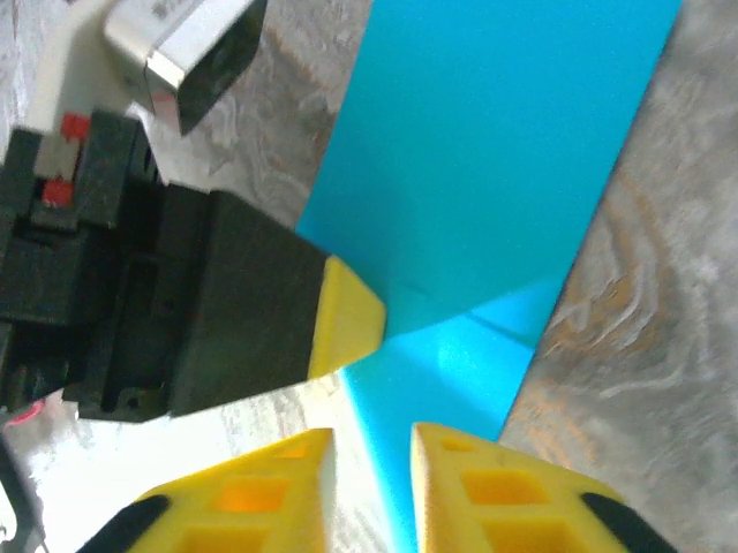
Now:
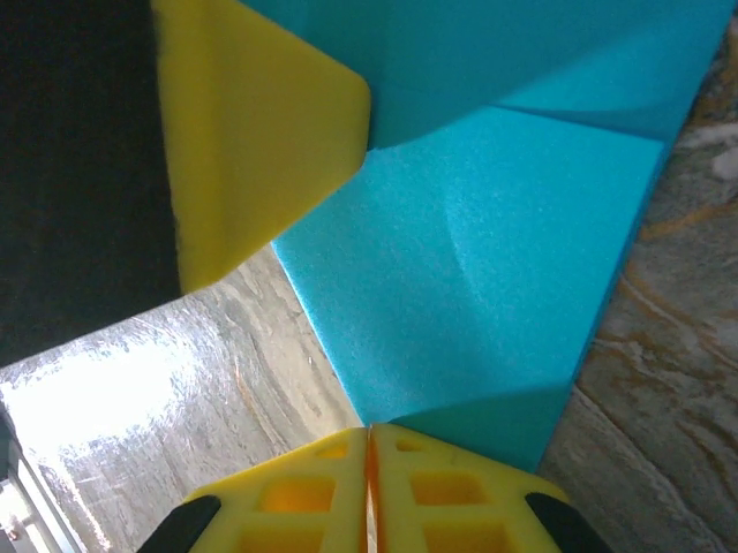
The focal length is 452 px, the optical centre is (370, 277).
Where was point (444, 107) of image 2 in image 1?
[418, 285]
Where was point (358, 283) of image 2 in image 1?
[371, 372]
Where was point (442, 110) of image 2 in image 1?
[417, 286]
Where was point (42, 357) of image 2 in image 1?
[103, 440]
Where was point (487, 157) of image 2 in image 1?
[437, 309]
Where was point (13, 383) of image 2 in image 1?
[60, 467]
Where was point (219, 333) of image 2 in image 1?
[275, 408]
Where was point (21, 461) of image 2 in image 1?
[41, 548]
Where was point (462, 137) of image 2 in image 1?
[426, 299]
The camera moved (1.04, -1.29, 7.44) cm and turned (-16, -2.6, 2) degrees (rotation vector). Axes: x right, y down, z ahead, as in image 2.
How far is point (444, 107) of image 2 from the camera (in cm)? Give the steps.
In image 1: (418, 285)
Lens distortion: small
Corrected for the turn = (418, 285) rotated by (16, 2.6, -2) degrees = (439, 153)
Parallax in y = 153 - 107 = 46 px
Pixels from centre = 153 - 277 = -124 px
Depth = (focal length * move down - pixels from centre * move ahead) / parallax = (452 * (-1.29) - (-124) * 7.44) / 46 = (-583.08 - (-922.56)) / 46 = 339.48 / 46 = 7.4 cm
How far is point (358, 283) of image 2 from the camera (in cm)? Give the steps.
In image 1: (371, 372)
Lens distortion: small
Corrected for the turn = (371, 372) rotated by (16, 2.6, -2) degrees = (393, 244)
Parallax in y = 244 - 283 = -39 px
Pixels from centre = 244 - 277 = -33 px
Depth = (focal length * move down - pixels from centre * move ahead) / parallax = (452 * (-1.29) - (-33) * 7.44) / (-39) = (-583.08 - (-245.52)) / (-39) = -337.56 / (-39) = 8.7 cm
